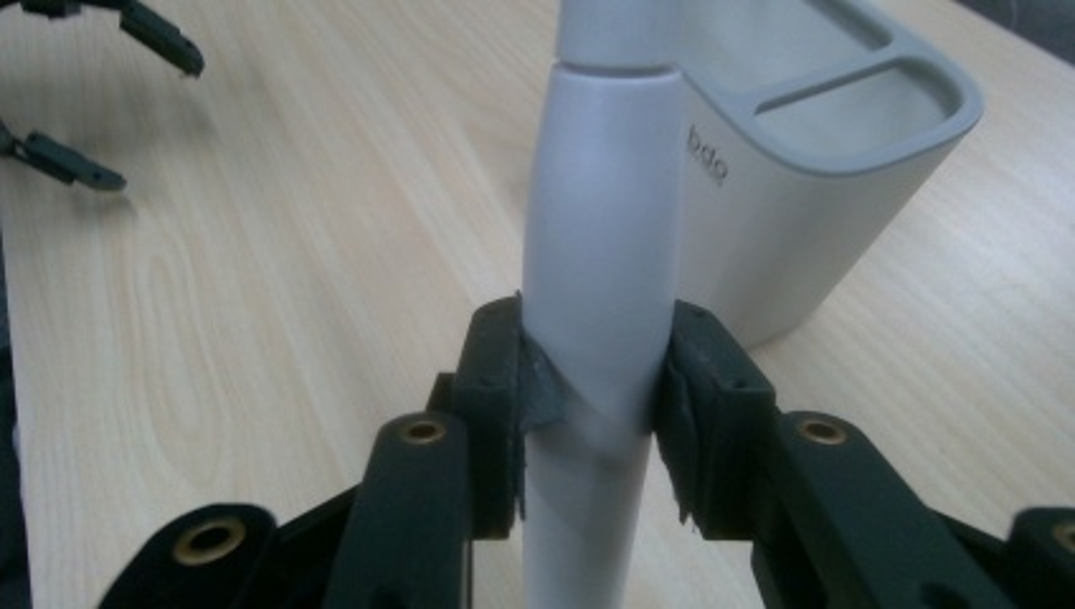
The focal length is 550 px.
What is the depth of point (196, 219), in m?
0.287
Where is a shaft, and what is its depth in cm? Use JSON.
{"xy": [597, 293], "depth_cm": 8.0}
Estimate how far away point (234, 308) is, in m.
0.258
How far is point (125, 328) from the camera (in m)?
0.253
